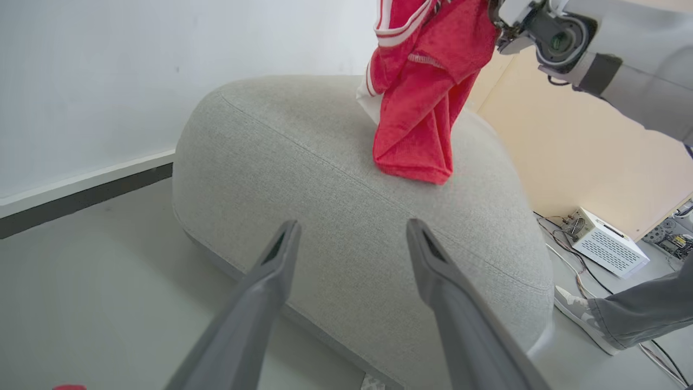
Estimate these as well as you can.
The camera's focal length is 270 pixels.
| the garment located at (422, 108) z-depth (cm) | 28.8 |
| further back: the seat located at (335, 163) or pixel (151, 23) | pixel (151, 23) |
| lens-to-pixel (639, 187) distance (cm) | 128.4 |
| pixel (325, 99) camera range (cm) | 38.9 |
